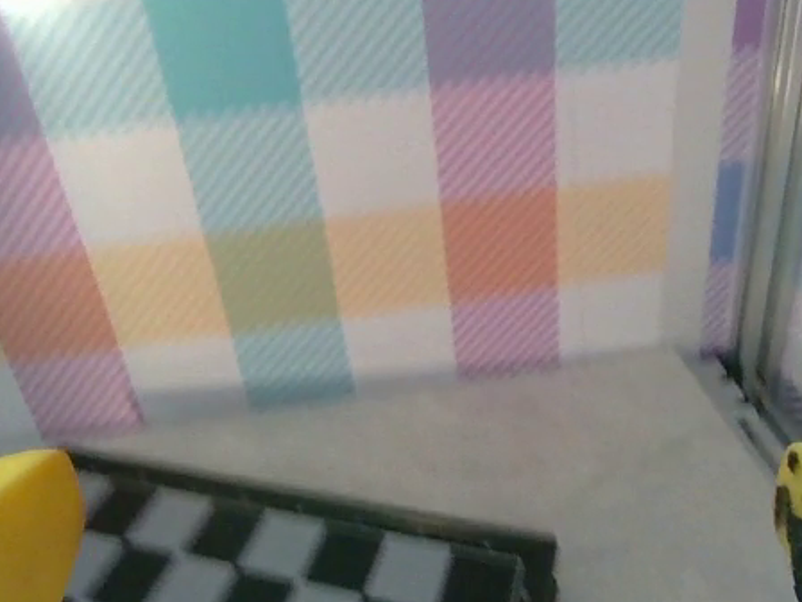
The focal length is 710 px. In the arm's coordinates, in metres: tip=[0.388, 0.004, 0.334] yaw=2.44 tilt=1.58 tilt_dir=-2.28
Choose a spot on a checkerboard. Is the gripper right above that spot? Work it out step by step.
Checkerboard: pixel (181, 567)
Going straight down, the gripper lands: below the picture
Offset right in the picture: about -0.166 m
Offset up in the picture: about 0.213 m
Picture right, in the arm's axes = (cos(yaw), sin(yaw)) = (cos(2.44), sin(2.44)) = (-0.764, 0.645)
Picture up, in the arm's axes = (-sin(yaw), cos(yaw)) = (-0.645, -0.764)
Move = offset right * picture right + offset up * picture up = -0.166 * (-0.764, 0.645) + 0.213 * (-0.645, -0.764) = (-0.011, -0.270) m
New position = tip + move = (0.388, 0.004) + (-0.011, -0.270) = (0.377, -0.266) m
Distance to move = sqrt((-0.011)^2 + (-0.270)^2) = 0.270 m
Lined up (within 0.02 m)? 0.270 >= 0.02, so no
